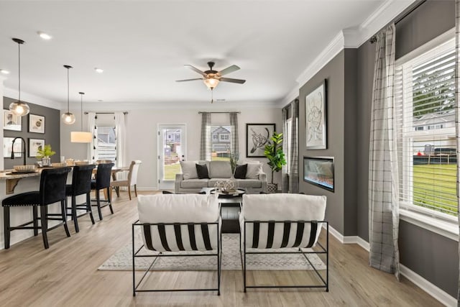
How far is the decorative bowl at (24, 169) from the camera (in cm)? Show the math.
Edges: (13, 168), (35, 168)
Real size ≈ 29.4 cm
Apparent size = 35 - 13 = 22 px
Focal length ≈ 260 px
Distance = focal length * real size / apparent size = 260 * 29.4 / 22 = 347.5 cm
